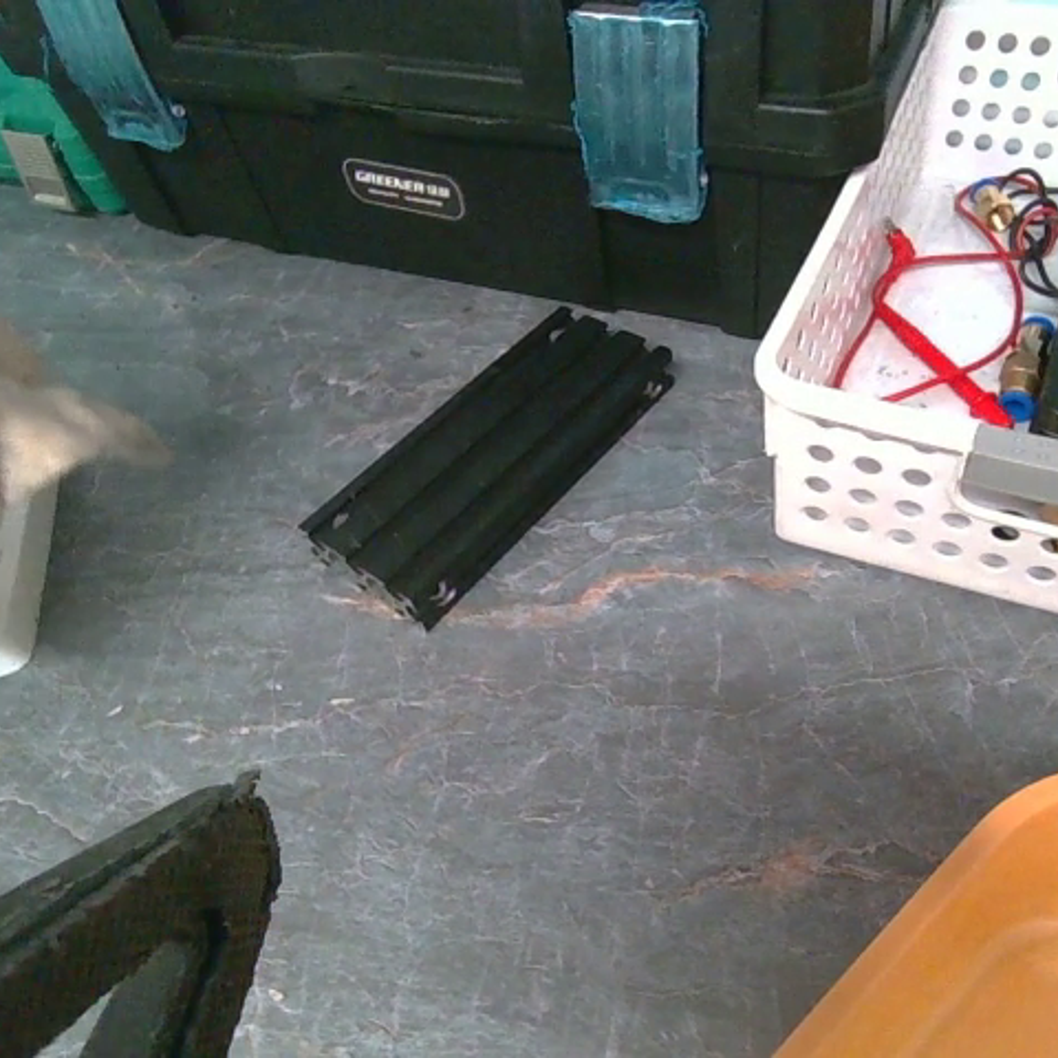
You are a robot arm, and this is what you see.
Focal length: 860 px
[request] What width must the gripper clear to close on the black extrusion near [426, 519], in meters?
[reply] 0.058
[request] What is the direct line distance between the white perforated basket near [867, 468] and the black extrusion near [426, 519], in meters?
[reply] 0.150
